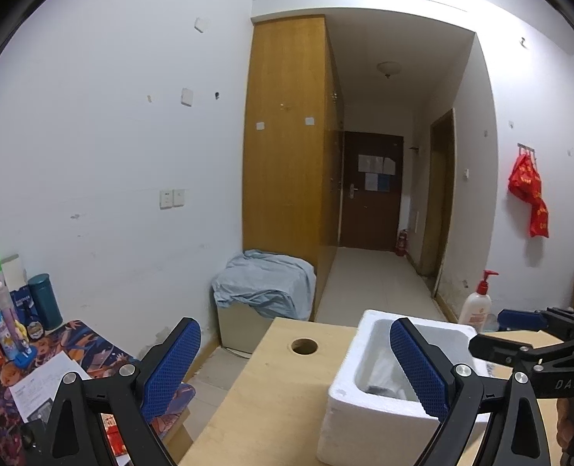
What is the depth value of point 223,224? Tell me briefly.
Roughly 1.52 m.

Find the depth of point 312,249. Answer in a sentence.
It's about 1.69 m away.

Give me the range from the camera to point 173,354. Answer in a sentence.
Point 173,354 sits about 0.08 m away.

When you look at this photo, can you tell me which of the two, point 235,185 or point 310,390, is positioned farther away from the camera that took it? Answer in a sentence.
Point 235,185 is the more distant one.

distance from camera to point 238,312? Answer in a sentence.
It's about 1.33 m away.

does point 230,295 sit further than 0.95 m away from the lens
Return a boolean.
True

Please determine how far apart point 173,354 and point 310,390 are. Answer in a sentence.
It's about 0.36 m.

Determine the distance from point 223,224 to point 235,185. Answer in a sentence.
I get 0.30 m.

